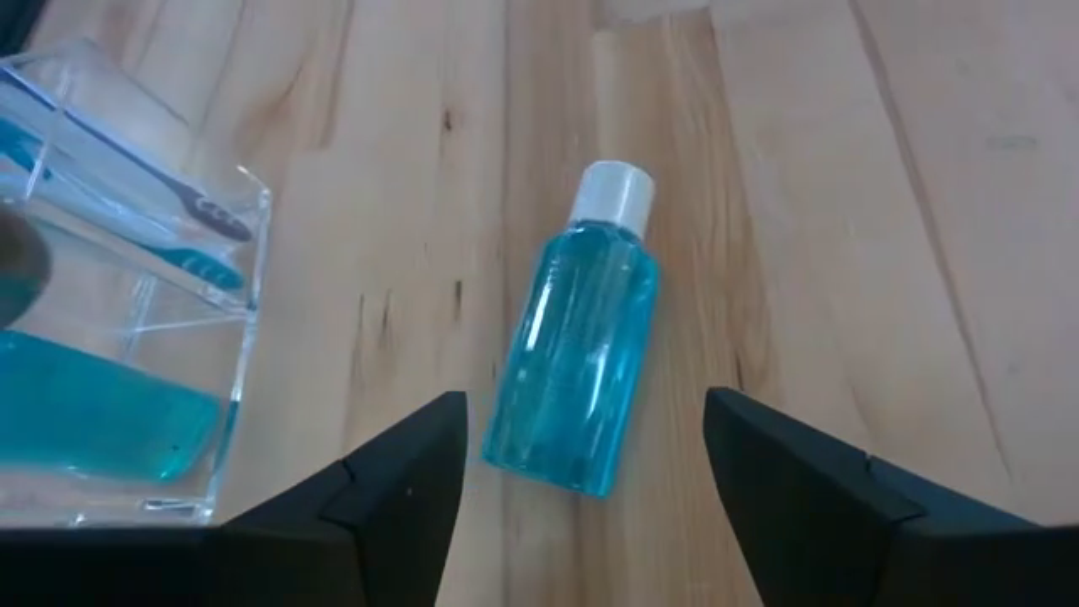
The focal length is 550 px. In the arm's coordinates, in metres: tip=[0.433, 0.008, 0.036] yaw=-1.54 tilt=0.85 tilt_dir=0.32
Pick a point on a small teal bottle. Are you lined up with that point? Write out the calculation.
Small teal bottle: pixel (574, 365)
Spot straight below the gripper: (623, 439)
Offset right in the picture ~ -0.010 m
Offset up in the picture ~ 0.018 m
Picture right, in the arm's axes = (cos(yaw), sin(yaw)) = (cos(-1.54), sin(-1.54)) = (0.031, -1.000)
Picture up, in the arm's axes = (-sin(yaw), cos(yaw)) = (1.000, 0.031)
Move = offset right * picture right + offset up * picture up = -0.010 * (0.031, -1.000) + 0.018 * (1.000, 0.031) = (0.018, 0.011) m
Goal = tip + move = (0.433, 0.008) + (0.018, 0.011) = (0.451, 0.019) m
Length of the move = sqrt(0.018**2 + 0.011**2) = 0.021 m
Lined up (within 0.02 m)? 0.021 >= 0.02, so no
